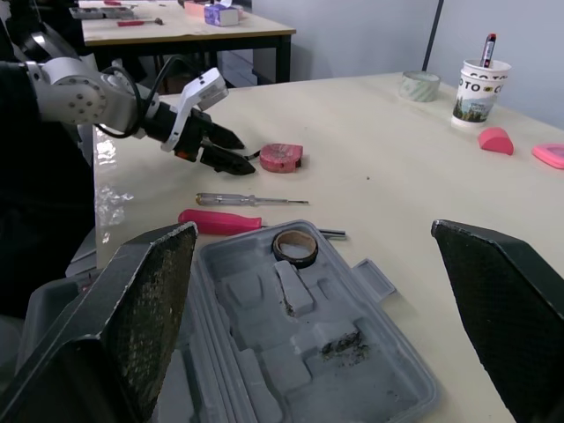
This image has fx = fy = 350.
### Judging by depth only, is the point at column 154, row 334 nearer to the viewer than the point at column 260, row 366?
yep

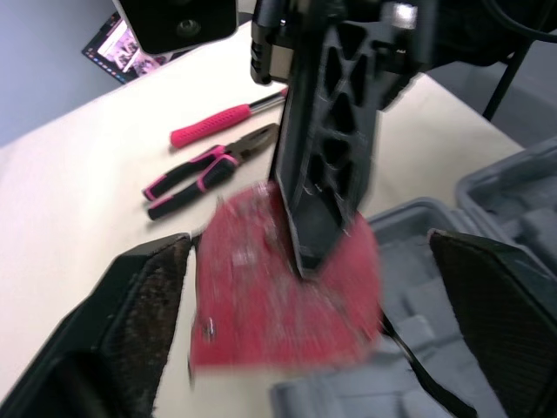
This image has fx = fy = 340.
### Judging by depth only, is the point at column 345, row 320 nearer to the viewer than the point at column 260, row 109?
yep

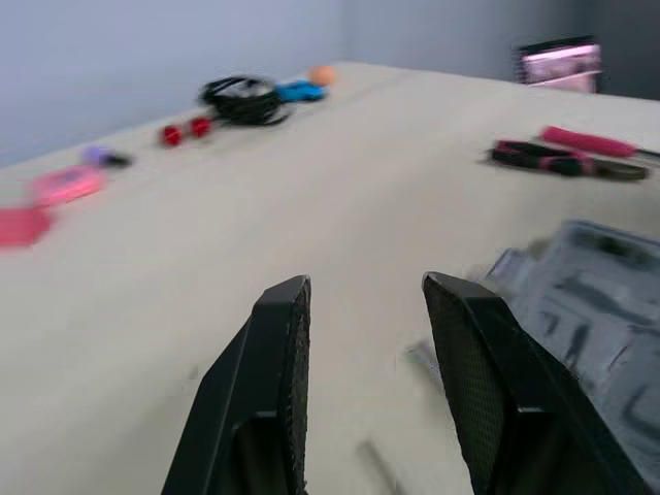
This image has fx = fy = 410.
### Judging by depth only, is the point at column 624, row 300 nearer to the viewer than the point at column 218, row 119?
yep

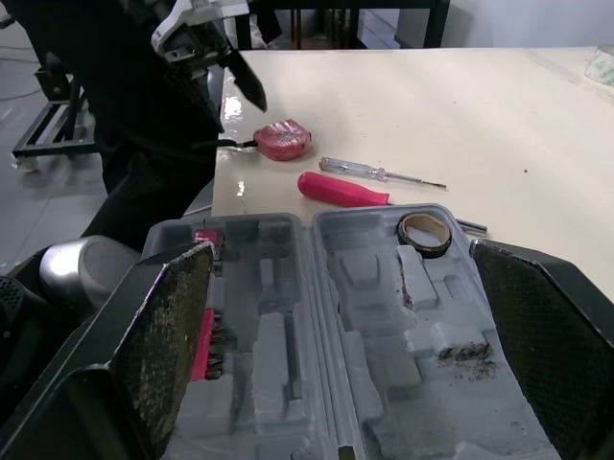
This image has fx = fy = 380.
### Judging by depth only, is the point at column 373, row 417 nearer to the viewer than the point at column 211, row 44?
yep

